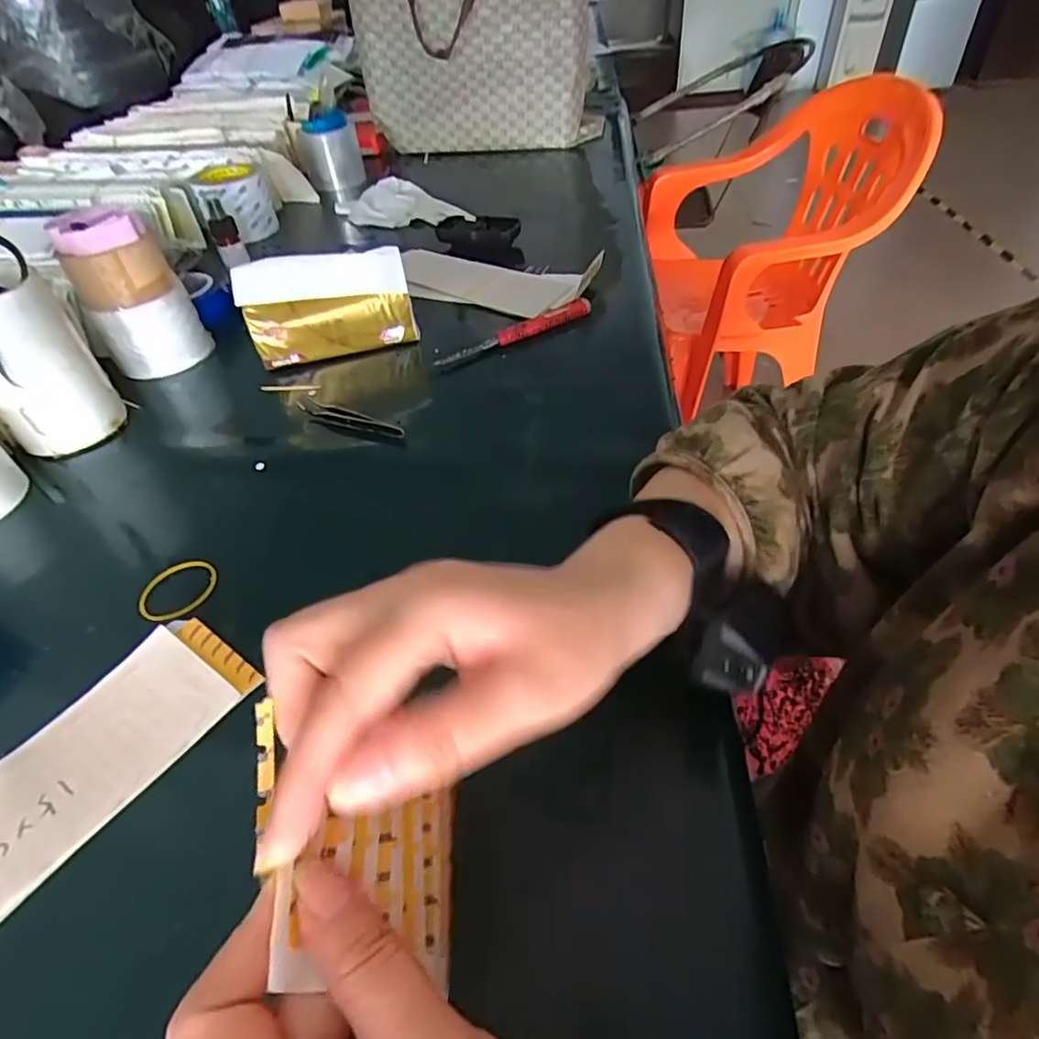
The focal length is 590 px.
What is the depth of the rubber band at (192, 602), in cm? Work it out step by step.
Opposite edges: (140, 616), (215, 566)
Actual size ≈ 6.1 cm
Apparent size = √((215 − 140)² + (616 − 566)²) = 90 px
Depth = focal length × actual size ÷ apparent size = 590 × 6.1 ÷ 90 = 40.0 cm
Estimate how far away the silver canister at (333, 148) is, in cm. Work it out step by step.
Opposite edges: (318, 106), (340, 199)
Actual size ≈ 15.8 cm
Apparent size = √((340 − 318)² + (199 − 106)²) = 96 px
Depth = focal length × actual size ÷ apparent size = 590 × 15.8 ÷ 96 = 97.1 cm
